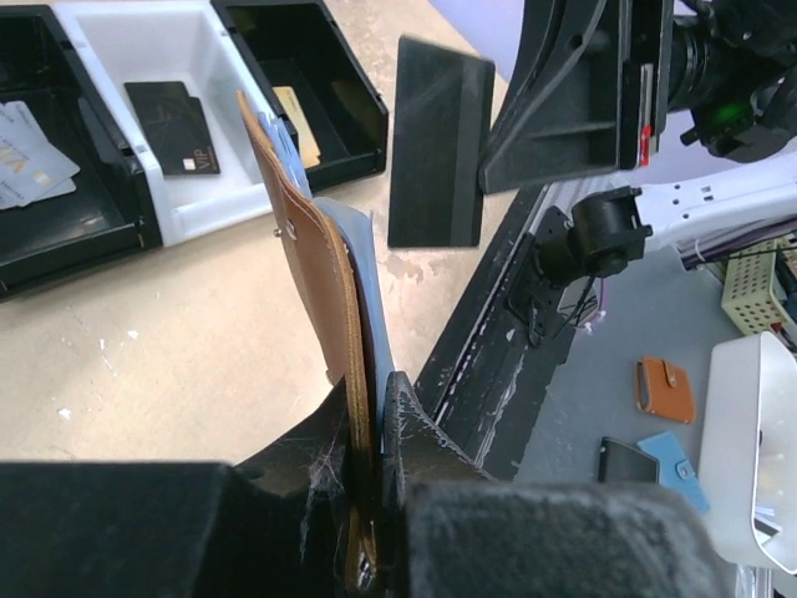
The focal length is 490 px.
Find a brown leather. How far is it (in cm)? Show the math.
Pixel: (663, 383)
Opposite edges: (664, 360), (664, 417)
Apparent span = 417 - 360 = 57 px
Actual span ≈ 8.1 cm
Depth = focal length × actual span / apparent span = 490 × 8.1 / 57 = 69.6 cm
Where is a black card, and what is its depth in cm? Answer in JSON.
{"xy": [169, 115], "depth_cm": 44.4}
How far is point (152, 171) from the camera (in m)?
0.348
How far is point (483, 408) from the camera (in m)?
0.528
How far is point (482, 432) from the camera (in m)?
0.516
